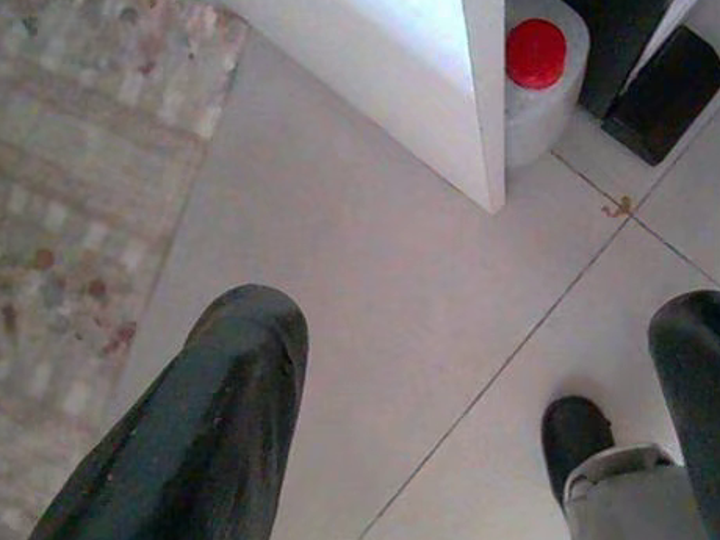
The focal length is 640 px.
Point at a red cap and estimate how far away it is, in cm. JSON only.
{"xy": [540, 58], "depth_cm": 39.5}
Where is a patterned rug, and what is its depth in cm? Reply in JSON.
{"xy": [47, 199], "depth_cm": 71.5}
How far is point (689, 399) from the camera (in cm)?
9.3
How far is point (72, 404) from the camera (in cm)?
70.6
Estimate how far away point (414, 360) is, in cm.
65.2
